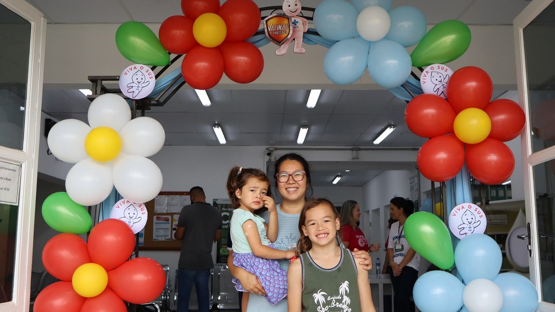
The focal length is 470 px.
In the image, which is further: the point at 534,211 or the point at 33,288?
the point at 33,288

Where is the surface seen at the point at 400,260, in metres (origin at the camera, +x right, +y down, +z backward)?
(1.31, 1.11, -5.07)

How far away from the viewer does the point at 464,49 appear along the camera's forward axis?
2572mm

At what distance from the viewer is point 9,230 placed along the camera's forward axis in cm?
236

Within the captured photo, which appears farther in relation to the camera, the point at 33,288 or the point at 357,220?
the point at 33,288

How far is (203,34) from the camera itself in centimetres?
251

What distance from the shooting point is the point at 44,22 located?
267cm

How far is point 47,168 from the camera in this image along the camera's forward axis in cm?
678

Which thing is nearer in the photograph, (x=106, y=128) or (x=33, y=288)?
(x=106, y=128)

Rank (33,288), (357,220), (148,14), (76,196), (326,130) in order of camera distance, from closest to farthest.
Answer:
(76,196) → (148,14) → (357,220) → (33,288) → (326,130)

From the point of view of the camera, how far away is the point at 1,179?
7.65 feet

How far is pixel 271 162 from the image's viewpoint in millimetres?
9305

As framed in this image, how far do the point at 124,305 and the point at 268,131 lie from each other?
19.5 ft

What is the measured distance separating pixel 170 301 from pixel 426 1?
630 cm

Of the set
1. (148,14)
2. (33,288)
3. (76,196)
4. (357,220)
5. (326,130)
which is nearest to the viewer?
(76,196)

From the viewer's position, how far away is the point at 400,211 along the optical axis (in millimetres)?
5160

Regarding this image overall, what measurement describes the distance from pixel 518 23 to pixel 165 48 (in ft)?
6.78

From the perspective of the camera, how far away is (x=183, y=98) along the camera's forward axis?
20.6ft

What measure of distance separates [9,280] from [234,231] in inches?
44.8

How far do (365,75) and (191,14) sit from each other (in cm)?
217

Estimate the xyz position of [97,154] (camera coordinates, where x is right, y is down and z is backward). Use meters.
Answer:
(-0.89, -0.01, -2.34)

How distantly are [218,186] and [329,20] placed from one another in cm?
694

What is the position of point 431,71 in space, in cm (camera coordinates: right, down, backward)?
(85, -47, -261)
